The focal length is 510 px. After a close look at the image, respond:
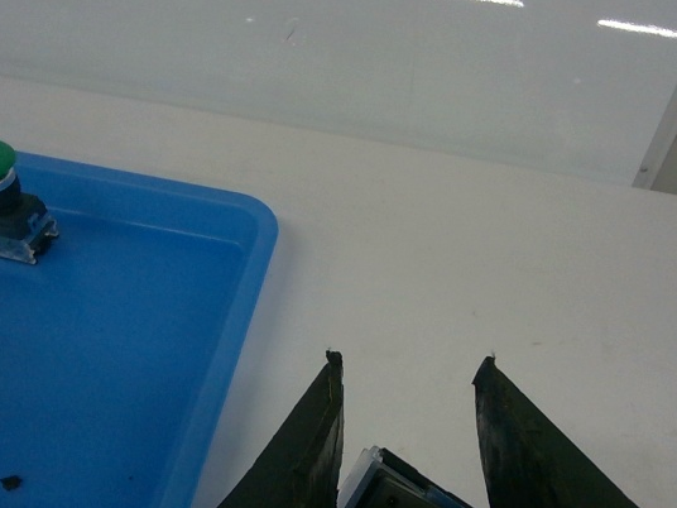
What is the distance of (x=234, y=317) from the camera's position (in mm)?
298

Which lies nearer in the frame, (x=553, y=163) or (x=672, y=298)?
(x=672, y=298)

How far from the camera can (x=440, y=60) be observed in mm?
466

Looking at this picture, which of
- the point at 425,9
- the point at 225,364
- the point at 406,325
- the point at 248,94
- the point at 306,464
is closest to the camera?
the point at 306,464

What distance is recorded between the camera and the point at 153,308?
1.087 feet

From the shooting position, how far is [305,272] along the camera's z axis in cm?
36.6

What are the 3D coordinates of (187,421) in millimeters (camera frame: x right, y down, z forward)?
(-75, 84, 254)

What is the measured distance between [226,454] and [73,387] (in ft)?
0.32

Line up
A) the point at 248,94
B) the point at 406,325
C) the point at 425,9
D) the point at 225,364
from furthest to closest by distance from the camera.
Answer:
the point at 248,94 → the point at 425,9 → the point at 406,325 → the point at 225,364

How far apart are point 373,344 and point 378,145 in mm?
223

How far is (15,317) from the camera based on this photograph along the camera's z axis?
317 mm

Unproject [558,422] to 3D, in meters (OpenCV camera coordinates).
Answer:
(0.138, 0.106, 0.308)

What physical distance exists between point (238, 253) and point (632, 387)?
0.943ft

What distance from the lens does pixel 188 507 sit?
0.23 metres

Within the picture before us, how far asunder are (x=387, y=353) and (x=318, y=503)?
0.26m

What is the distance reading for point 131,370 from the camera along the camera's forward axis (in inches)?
11.84

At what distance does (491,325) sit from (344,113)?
0.851ft

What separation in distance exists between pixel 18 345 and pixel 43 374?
27 mm

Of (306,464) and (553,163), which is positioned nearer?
(306,464)

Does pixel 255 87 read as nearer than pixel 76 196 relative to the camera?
No

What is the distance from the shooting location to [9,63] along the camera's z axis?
514mm

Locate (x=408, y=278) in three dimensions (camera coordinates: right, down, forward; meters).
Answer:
(0.052, 0.019, 0.374)

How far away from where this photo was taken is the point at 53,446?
26.7 cm
